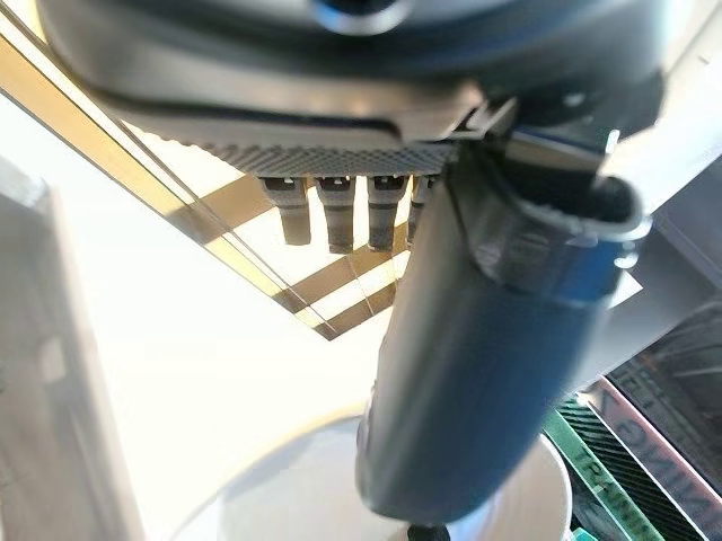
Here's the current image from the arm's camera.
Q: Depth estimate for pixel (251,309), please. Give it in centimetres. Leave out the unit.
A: 86.6
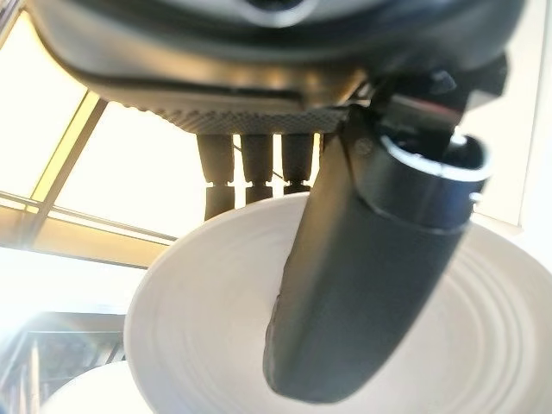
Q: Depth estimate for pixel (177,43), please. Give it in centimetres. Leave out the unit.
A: 4.0
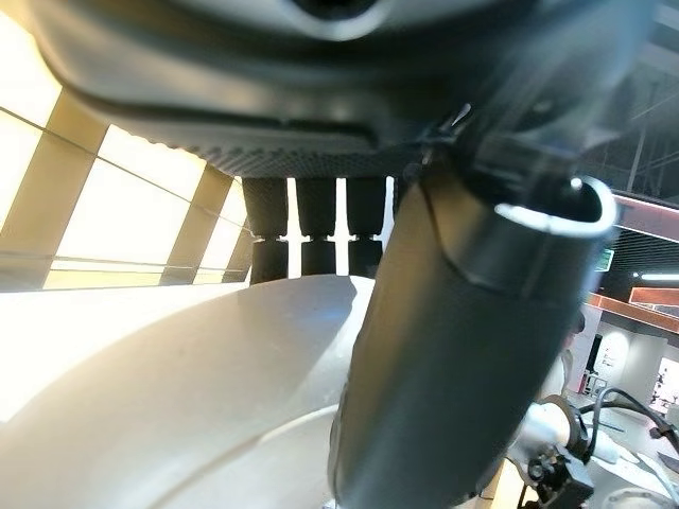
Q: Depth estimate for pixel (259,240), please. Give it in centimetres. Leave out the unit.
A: 13.1
